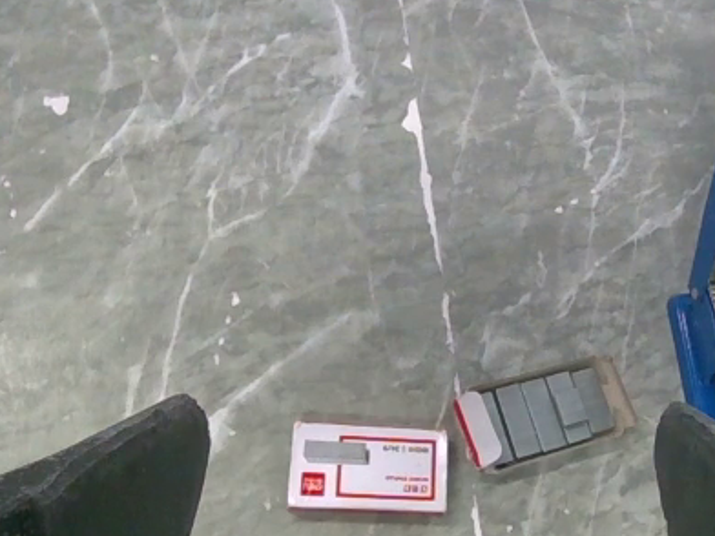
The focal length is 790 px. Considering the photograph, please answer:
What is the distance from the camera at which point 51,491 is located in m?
0.099

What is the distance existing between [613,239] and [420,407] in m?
0.141

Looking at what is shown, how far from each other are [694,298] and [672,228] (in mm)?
53

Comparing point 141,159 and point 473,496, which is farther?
point 141,159

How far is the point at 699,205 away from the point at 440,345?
172 mm

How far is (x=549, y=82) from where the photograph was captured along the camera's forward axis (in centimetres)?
44.8

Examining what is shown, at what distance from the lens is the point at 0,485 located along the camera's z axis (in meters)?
0.103

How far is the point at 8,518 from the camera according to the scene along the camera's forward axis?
3.57 inches

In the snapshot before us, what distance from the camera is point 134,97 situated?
1.392 feet

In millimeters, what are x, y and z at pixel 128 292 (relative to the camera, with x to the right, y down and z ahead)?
(-105, 12, 384)

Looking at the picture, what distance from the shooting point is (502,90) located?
0.443 meters

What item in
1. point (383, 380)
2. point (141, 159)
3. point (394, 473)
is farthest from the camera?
point (141, 159)

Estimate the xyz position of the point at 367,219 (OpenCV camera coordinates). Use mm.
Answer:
(7, -24, 407)

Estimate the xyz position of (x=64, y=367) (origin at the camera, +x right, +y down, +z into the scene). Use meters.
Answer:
(-0.129, 0.045, 0.368)

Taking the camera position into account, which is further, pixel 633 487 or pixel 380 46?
pixel 380 46

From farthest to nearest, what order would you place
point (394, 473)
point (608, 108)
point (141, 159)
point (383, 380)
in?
point (608, 108), point (141, 159), point (383, 380), point (394, 473)

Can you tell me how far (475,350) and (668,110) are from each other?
0.192 meters

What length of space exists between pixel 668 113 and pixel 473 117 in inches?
4.63

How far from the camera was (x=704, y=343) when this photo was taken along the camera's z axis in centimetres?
37.2

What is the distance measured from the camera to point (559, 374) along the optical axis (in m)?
0.374

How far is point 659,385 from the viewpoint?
1.250 feet

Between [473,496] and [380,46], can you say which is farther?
[380,46]

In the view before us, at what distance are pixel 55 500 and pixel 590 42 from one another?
433 millimetres
